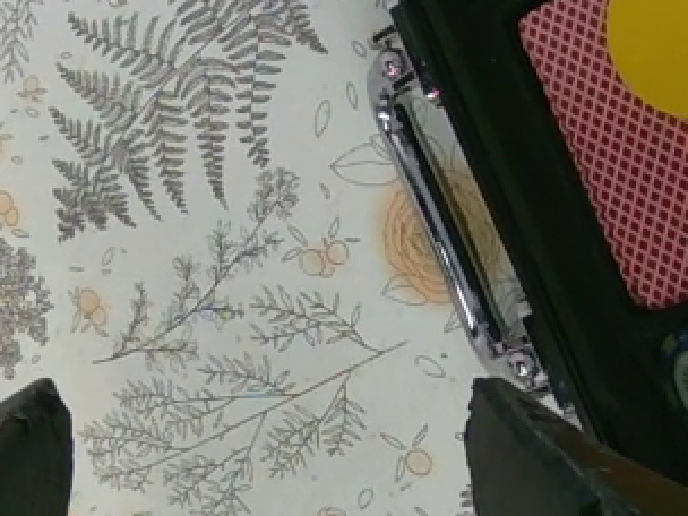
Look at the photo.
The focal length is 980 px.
From the camera's point of view, is the spot at (268, 195) or the spot at (659, 363) farther away? The spot at (268, 195).
Between the spot at (582, 370) and the spot at (659, 363), what's the distance? 0.024 meters.
Any idea how far the spot at (75, 241) is from the spot at (528, 413)? 0.298 meters.
As seen in the photo, which lies farther from the camera: the spot at (528, 413) or the spot at (532, 200)? The spot at (532, 200).
Estimate how far from the lens the spot at (48, 69) is. 0.387 meters.
How far from the camera would you say the spot at (582, 370) is? 0.264 meters.
Can you tell how far the spot at (75, 241) is from the camera? 0.391 meters.
